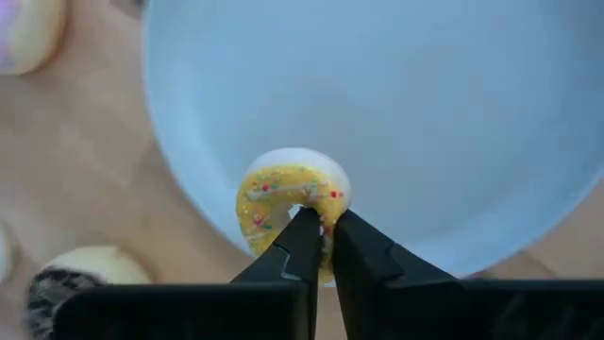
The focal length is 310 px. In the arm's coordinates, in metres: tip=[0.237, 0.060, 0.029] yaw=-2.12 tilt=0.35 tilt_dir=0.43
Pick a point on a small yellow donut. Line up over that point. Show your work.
Small yellow donut: pixel (291, 203)
Spot straight below the gripper: (348, 193)
Error right in the picture ~ -0.011 m
Error up in the picture ~ 0.010 m (as if seen from straight overhead; perspective puts the point's pixel below the landing spot)
Picture right, in the arm's axes = (cos(yaw), sin(yaw)) = (cos(-2.12), sin(-2.12)) = (-0.522, -0.853)
Picture up, in the arm's axes = (-sin(yaw), cos(yaw)) = (0.853, -0.522)
Move = error right * picture right + error up * picture up = -0.011 * (-0.522, -0.853) + 0.010 * (0.853, -0.522) = (0.014, 0.004) m
New position = tip + move = (0.237, 0.060) + (0.014, 0.004) = (0.251, 0.064) m
Distance to move = sqrt(0.014**2 + 0.004**2) = 0.015 m
Lined up before moving (within 0.02 m)? 0.015 < 0.02, so yes
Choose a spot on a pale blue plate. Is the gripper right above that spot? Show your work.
Pale blue plate: pixel (396, 113)
Spot straight below the gripper: (348, 193)
Error right in the picture ~ 0.021 m
Error up in the picture ~ 0.039 m
Picture right, in the arm's axes = (cos(yaw), sin(yaw)) = (cos(-2.12), sin(-2.12)) = (-0.522, -0.853)
Picture up, in the arm's axes = (-sin(yaw), cos(yaw)) = (0.853, -0.522)
Move = error right * picture right + error up * picture up = 0.021 * (-0.522, -0.853) + 0.039 * (0.853, -0.522) = (0.022, -0.038) m
New position = tip + move = (0.237, 0.060) + (0.022, -0.038) = (0.259, 0.022) m
Distance to move = sqrt(0.022**2 + (-0.038)**2) = 0.044 m
Lined up (within 0.02 m)? 0.044 >= 0.02, so no
